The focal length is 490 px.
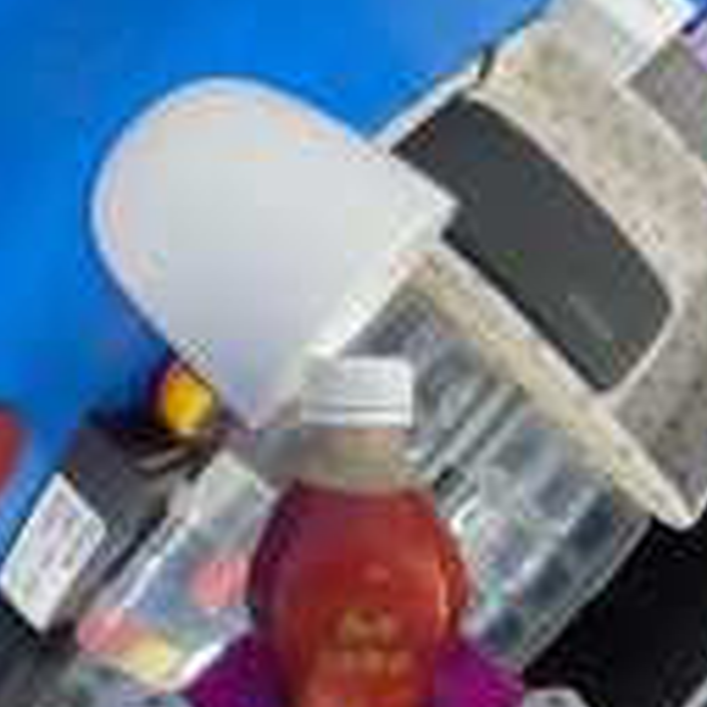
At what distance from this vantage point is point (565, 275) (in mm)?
290

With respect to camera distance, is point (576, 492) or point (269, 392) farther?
point (576, 492)

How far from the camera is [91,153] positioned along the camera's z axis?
11.1 centimetres

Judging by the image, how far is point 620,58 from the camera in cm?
29.9

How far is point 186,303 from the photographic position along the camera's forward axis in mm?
112

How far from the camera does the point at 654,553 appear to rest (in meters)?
0.409

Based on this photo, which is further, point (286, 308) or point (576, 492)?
point (576, 492)

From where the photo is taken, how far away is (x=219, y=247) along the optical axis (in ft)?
0.342

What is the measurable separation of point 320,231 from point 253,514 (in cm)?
24.2

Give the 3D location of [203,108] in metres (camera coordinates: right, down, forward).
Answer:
(-0.039, -0.066, 0.112)

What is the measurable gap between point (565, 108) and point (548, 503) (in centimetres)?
35.7

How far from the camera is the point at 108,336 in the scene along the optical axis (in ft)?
0.653

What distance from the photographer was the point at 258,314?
0.102 metres

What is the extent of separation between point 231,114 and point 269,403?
0.075m

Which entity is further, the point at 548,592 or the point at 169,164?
the point at 548,592

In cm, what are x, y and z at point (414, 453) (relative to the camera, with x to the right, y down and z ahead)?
(4.7, 7.6, 36.5)

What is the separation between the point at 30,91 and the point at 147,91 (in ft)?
0.131

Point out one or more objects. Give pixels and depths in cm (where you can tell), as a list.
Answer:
- white cup (258,214): 10.2 cm
- red bottle (364,615)
